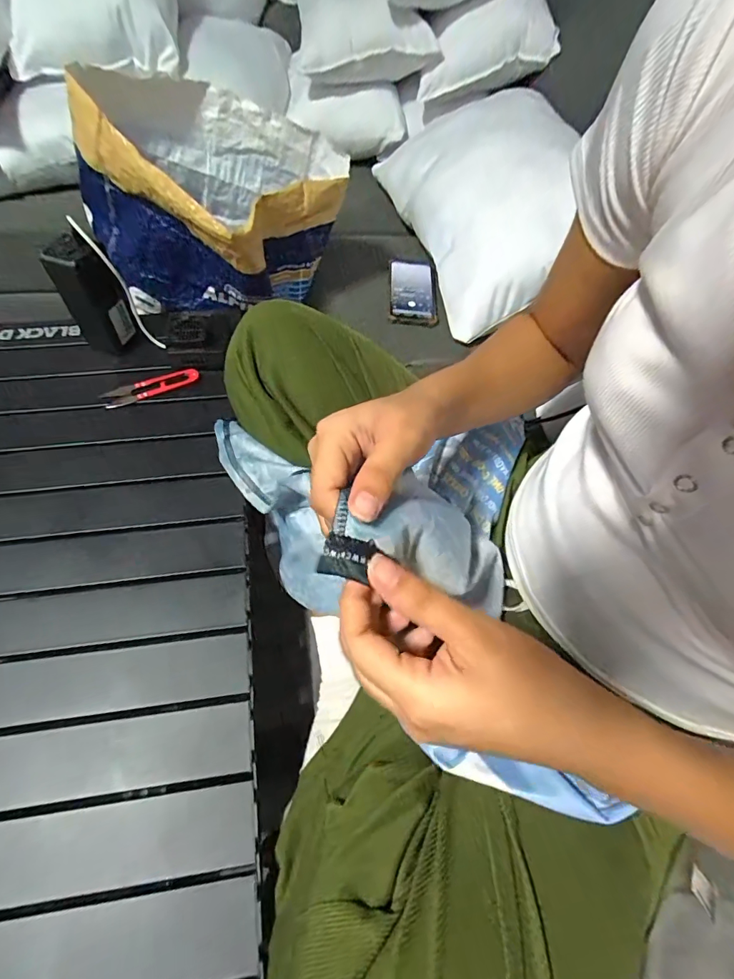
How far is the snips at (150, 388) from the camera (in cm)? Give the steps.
Edges: (103, 402), (200, 374)
Real span parallel to the image plane ≈ 12.8 cm
Span in pixels = √((200 − 103)² + (402 − 374)²) = 101 px
Focal length ≈ 440 px
Depth = focal length × real span / span in pixels = 440 × 12.8 / 101 = 55.8 cm
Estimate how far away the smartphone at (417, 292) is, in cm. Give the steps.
Edges: (414, 261), (414, 324)
Real span parallel to the image plane ≈ 10.5 cm
Span in pixels = 324 − 261 = 63 px
Depth = focal length × real span / span in pixels = 440 × 10.5 / 63 = 73.3 cm
